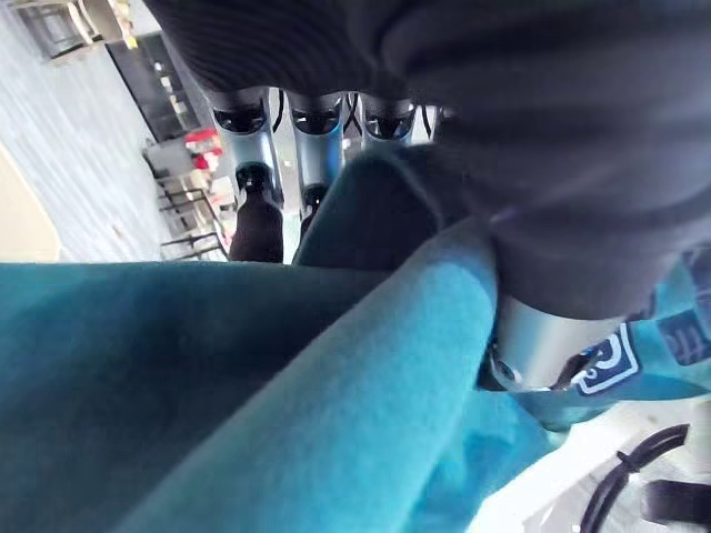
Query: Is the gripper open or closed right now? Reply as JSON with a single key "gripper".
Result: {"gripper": "closed"}
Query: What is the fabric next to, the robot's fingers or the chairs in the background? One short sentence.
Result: The fabric is right next to the robot's fingers.
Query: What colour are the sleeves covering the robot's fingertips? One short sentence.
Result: The fingertip sleeves are black.
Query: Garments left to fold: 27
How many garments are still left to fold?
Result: 27 garments left
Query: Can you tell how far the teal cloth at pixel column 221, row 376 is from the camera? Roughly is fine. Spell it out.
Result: Eight centimetres.
